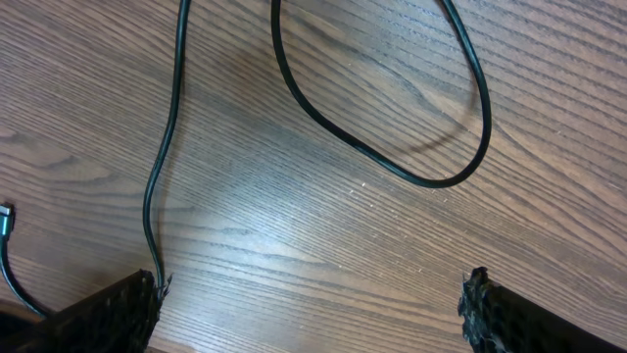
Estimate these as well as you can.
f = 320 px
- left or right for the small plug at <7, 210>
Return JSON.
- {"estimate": "left"}
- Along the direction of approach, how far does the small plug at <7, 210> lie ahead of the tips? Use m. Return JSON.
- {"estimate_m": 0.146}
